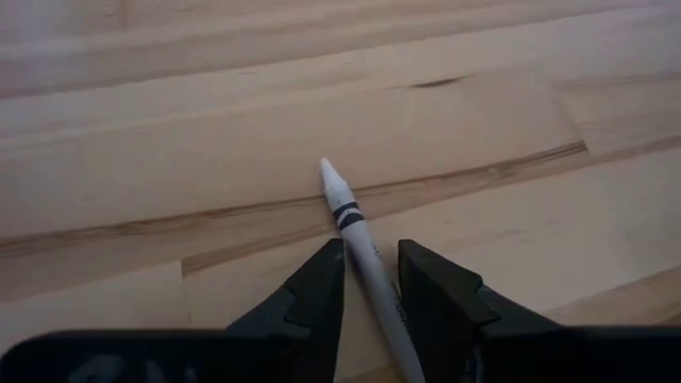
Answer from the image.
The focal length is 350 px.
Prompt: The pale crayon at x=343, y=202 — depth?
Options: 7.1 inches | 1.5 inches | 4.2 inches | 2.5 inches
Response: 4.2 inches

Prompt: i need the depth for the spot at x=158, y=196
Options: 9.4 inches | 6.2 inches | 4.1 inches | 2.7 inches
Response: 4.1 inches

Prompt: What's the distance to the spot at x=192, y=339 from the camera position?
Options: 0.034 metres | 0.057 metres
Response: 0.034 metres

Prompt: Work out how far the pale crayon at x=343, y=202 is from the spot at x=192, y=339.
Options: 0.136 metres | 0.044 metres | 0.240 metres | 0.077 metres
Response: 0.077 metres

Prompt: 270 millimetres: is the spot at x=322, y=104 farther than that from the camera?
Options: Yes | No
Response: No

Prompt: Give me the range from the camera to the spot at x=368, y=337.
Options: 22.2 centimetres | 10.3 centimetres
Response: 10.3 centimetres

